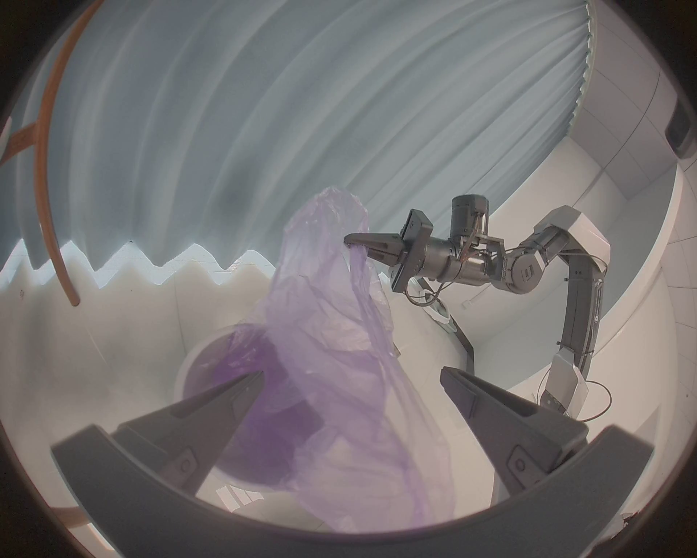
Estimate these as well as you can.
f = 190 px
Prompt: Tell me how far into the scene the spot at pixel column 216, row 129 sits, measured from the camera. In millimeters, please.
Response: The camera is 263 mm from the spot at pixel column 216, row 129.

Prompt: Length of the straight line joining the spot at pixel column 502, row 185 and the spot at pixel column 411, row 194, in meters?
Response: ~1.090 m

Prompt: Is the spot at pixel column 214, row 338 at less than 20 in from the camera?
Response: Yes

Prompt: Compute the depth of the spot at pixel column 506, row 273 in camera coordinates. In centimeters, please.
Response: Roughly 20.5 cm from the viewpoint.

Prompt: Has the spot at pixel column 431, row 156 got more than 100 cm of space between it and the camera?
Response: No

